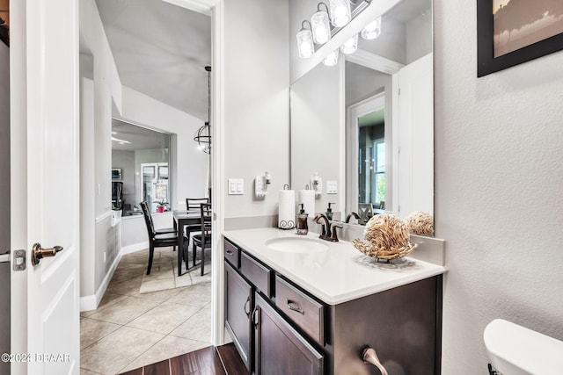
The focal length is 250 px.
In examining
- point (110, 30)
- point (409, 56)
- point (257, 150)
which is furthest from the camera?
point (110, 30)

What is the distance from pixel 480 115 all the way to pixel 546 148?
0.74 feet

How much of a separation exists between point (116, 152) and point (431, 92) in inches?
186

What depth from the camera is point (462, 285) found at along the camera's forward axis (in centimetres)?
96

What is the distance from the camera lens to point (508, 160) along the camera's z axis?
84 centimetres

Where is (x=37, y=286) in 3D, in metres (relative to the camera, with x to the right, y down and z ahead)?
(-0.78, 0.32, 0.79)

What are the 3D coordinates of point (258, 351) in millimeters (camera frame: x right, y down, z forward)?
(-118, 833, 1250)

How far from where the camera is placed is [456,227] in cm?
99

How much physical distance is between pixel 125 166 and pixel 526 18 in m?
5.11

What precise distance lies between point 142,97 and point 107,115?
5.10 ft

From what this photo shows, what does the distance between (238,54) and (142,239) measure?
4.02 meters

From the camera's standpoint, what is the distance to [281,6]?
2064 mm

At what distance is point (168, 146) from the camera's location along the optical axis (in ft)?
17.0

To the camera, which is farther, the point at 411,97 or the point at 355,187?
the point at 355,187

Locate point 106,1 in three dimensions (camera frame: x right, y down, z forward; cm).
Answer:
(-165, -176, 233)

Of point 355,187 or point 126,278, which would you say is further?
point 126,278

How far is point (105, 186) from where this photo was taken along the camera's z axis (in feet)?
9.53

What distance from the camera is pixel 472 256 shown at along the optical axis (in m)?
0.93

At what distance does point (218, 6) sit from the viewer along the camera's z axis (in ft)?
5.73

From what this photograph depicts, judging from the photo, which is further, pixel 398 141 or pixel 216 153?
pixel 216 153

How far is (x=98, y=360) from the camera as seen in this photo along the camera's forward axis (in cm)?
166

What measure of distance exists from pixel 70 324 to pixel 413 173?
5.97 ft

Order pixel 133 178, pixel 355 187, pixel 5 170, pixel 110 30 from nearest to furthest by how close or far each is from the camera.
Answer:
1. pixel 5 170
2. pixel 355 187
3. pixel 110 30
4. pixel 133 178
